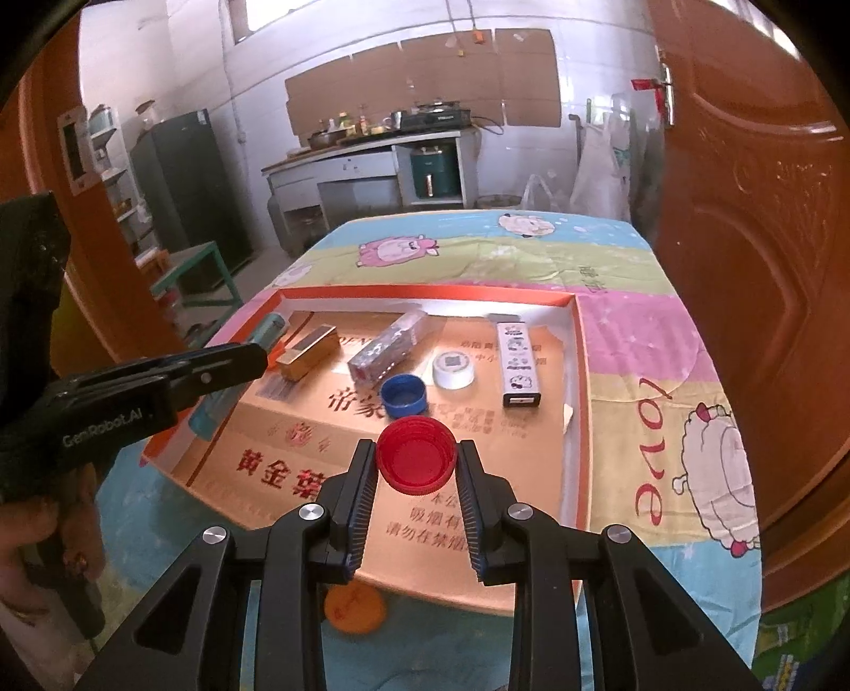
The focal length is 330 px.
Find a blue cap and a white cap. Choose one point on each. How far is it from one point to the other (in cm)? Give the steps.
Blue cap: pixel (402, 392), depth ~ 22.0 cm
White cap: pixel (452, 368), depth ~ 22.4 cm
Offset in the image plane ~ 3.8 cm
Depth offset = 22.4 - 22.0 = 0.4 cm
Total distance = sqrt(offset in the image plane**2 + depth offset**2) = sqrt(3.8**2 + 0.4**2) = 3.8 cm
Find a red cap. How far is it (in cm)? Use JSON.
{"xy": [417, 452], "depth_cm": 11.9}
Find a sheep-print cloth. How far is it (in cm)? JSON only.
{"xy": [671, 471], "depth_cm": 15.1}
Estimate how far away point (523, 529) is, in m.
0.07
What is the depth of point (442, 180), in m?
1.50
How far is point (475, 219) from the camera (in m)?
0.49
